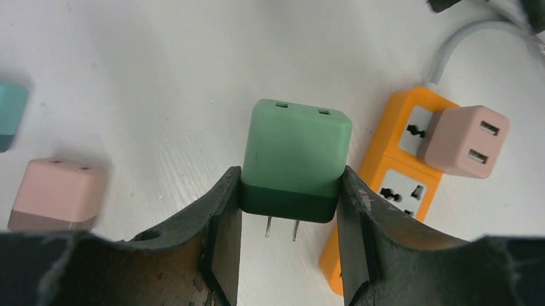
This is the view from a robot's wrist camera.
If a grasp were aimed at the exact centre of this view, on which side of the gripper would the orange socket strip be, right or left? Right
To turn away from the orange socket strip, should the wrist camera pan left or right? Left
